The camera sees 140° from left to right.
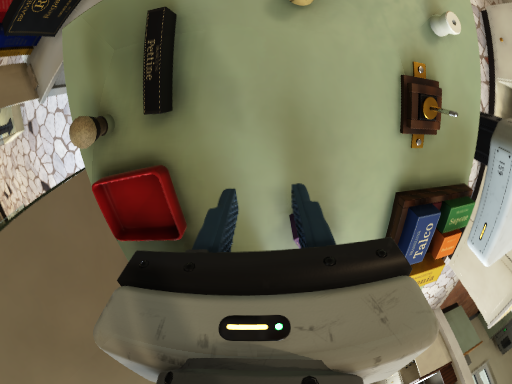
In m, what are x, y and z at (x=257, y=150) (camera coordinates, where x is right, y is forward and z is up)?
(0.002, 0.256, 0.051)

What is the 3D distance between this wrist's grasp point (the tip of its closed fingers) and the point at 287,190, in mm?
121

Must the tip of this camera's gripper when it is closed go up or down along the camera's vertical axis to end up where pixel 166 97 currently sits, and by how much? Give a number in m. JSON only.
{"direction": "up", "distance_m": 0.114}

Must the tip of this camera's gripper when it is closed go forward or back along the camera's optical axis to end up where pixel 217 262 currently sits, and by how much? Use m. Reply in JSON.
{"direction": "back", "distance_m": 0.091}

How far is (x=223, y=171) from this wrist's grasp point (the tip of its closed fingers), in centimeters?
12.1

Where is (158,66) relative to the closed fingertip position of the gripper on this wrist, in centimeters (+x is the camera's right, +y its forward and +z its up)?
(-11.2, 1.8, 14.0)

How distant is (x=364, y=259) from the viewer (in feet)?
0.212

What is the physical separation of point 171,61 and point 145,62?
3.4cm

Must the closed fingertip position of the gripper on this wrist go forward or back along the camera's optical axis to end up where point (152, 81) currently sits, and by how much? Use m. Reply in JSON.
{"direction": "forward", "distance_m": 0.026}

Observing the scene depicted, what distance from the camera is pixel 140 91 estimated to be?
22.3cm

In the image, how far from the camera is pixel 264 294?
6.0 centimetres

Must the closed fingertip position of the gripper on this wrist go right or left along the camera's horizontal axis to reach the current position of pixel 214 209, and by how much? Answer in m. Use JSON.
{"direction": "left", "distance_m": 0.033}

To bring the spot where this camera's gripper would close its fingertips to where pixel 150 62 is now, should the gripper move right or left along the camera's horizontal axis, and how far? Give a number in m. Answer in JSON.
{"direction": "left", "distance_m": 0.123}

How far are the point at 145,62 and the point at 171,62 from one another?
0.034 meters

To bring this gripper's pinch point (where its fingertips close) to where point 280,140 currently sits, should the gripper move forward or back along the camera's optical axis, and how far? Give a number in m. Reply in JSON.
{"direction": "forward", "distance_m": 0.085}

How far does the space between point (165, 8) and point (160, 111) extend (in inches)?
4.83

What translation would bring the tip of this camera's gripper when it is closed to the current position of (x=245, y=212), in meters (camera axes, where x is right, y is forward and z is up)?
(-0.022, 0.134, -0.025)

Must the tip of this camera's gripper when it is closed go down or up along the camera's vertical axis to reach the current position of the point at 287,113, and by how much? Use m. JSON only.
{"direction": "up", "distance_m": 0.097}

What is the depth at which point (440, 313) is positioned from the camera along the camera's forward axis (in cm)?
176.1

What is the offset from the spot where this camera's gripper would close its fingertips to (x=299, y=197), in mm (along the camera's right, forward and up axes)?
(22, -27, 1)
